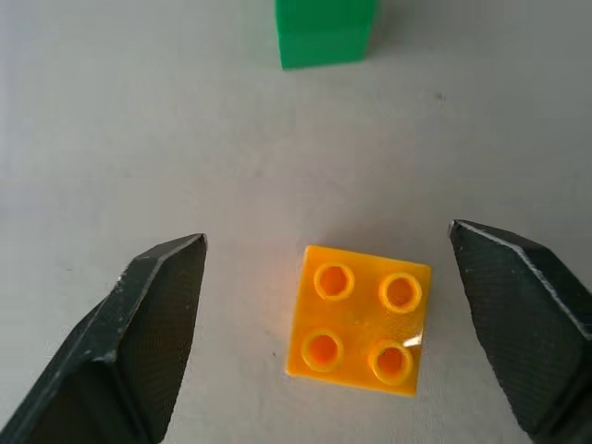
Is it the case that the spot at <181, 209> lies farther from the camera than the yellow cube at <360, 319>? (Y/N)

Y

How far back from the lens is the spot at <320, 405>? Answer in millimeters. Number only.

115

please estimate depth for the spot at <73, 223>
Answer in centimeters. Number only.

13.2

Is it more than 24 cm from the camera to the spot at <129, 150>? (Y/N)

N

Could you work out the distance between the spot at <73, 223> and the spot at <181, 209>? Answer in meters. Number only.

0.041

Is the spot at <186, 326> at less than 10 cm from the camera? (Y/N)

Y

